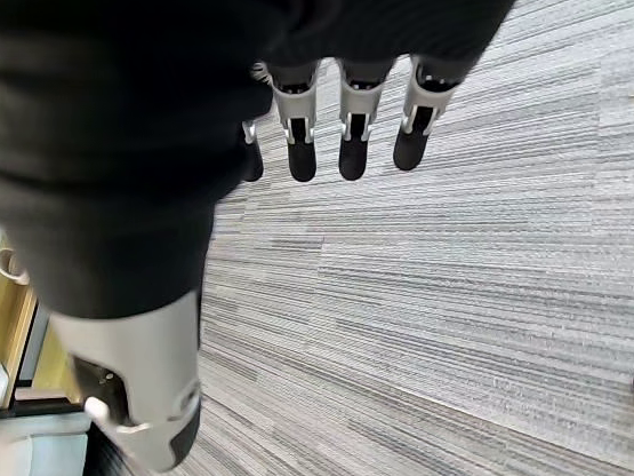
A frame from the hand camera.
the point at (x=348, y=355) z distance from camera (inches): 29.4
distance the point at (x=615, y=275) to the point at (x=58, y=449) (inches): 59.4
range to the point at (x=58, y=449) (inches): 42.4
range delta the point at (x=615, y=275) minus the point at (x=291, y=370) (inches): -12.1
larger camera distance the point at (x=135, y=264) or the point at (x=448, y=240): point at (x=448, y=240)
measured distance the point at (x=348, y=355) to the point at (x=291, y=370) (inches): 6.5
